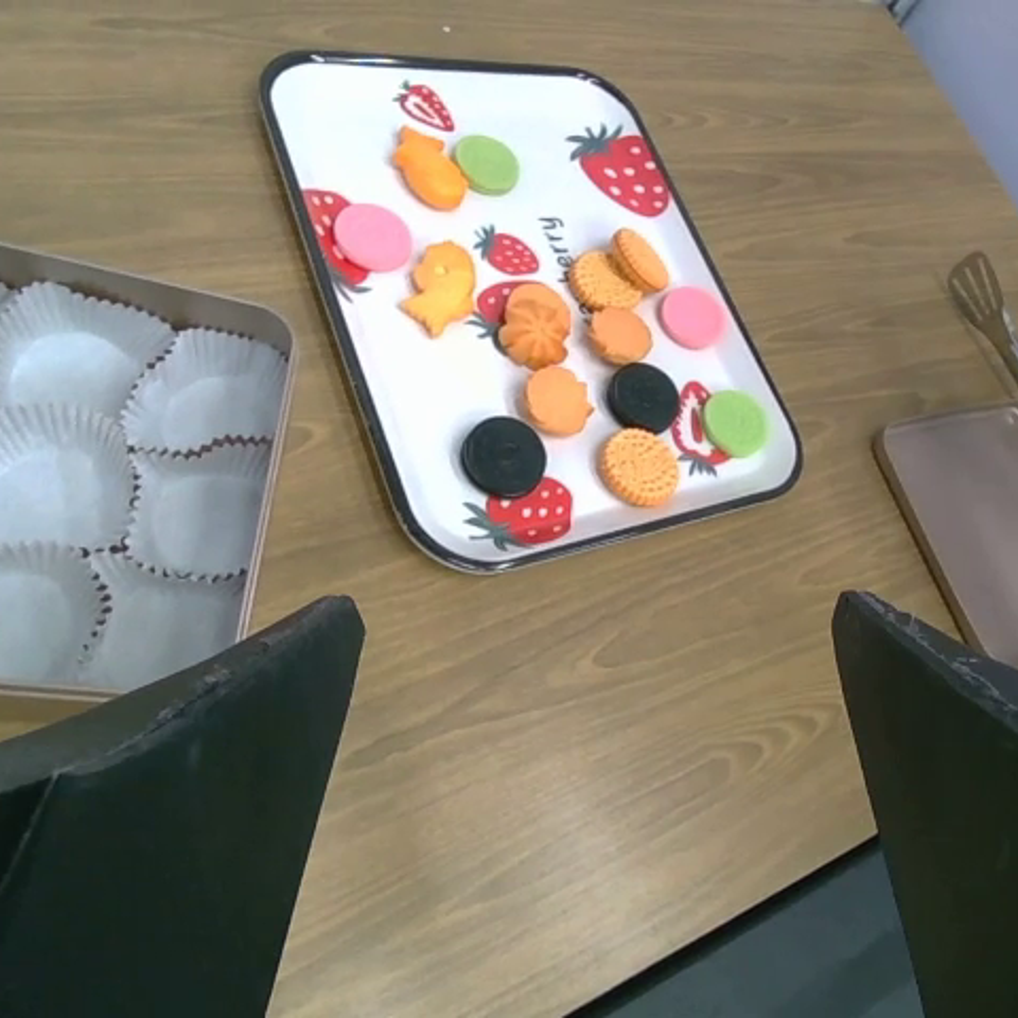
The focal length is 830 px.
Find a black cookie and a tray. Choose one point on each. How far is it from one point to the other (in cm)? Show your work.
Black cookie: pixel (503, 457), depth ≈ 44.7 cm
Tray: pixel (334, 107), depth ≈ 51.0 cm
Gap across the image ≈ 24.9 cm
Depth gap = 51.0 - 44.7 = 6.3 cm
Total distance = √(gap across the image² + depth gap²) = √(24.9² + 6.3²) = 25.7 cm
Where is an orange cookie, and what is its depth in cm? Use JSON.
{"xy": [641, 471], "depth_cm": 47.8}
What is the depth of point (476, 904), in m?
0.367
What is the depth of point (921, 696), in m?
0.110
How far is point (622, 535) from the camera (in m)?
0.452
